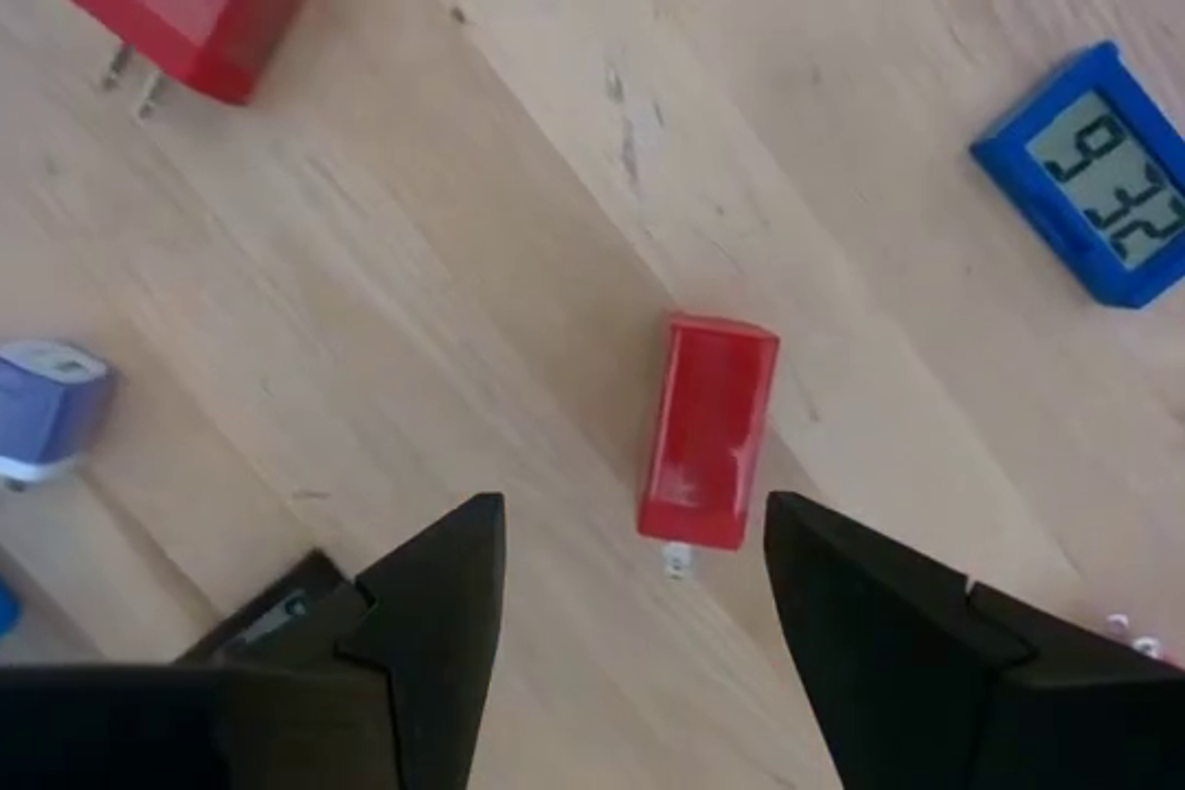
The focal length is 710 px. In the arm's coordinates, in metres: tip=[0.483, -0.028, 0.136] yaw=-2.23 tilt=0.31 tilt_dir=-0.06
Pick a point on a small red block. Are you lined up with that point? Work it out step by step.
Small red block: pixel (709, 453)
Where the gripper would land: (658, 441)
Error right in the image ≈ 0.012 m
Error up in the image ≈ -0.003 m
Image right, in the arm's axes = (cos(yaw), sin(yaw)) = (cos(-2.23), sin(-2.23)) = (-0.612, -0.790)
Image up, in the arm's axes = (-sin(yaw), cos(yaw)) = (0.790, -0.612)
Move = error right · image right + error up · image up = 0.012 · (-0.612, -0.790) + (-0.003) · (0.790, -0.612) = (-0.010, -0.008) m
New position = tip + move = (0.483, -0.028) + (-0.010, -0.008) = (0.473, -0.036) m
Length of the move = √((-0.010)² + (-0.008)²) = 0.013 m
Lined up (within 0.02 m)? 0.013 < 0.02, so yes
